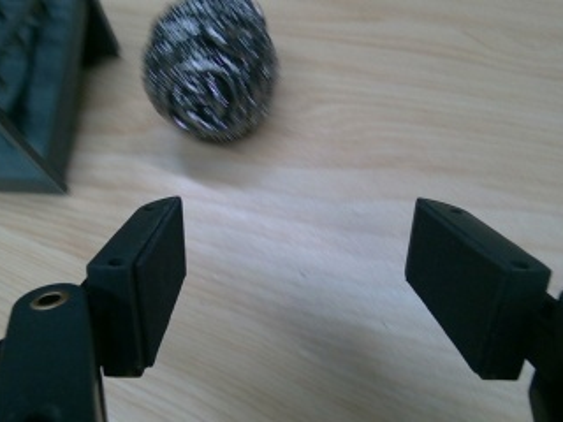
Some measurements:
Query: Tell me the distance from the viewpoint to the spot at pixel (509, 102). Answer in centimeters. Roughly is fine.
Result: 18 centimeters
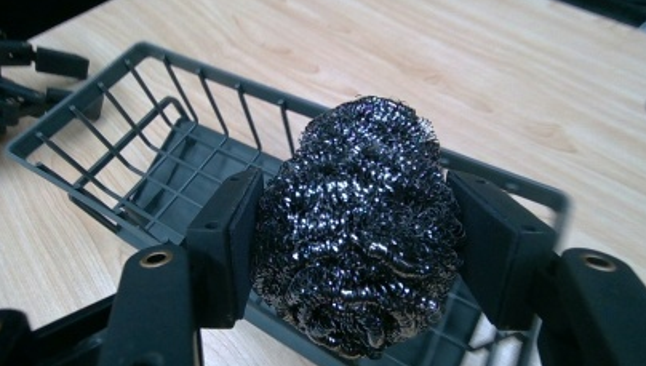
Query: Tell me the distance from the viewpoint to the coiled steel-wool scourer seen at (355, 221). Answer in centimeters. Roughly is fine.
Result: 8 centimeters
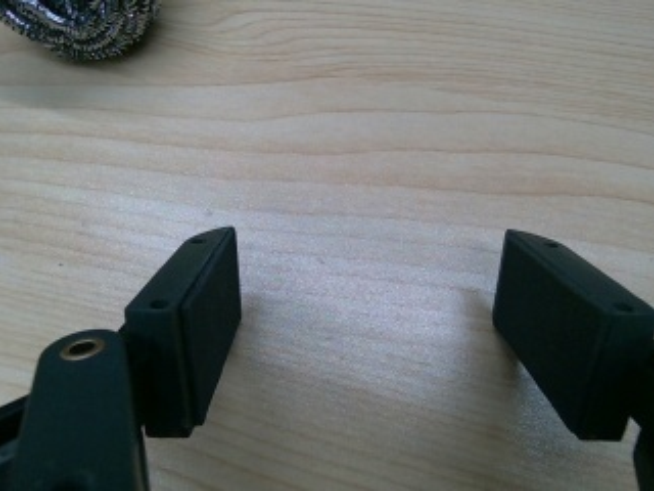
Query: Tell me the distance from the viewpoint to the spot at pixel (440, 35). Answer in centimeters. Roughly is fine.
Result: 16 centimeters
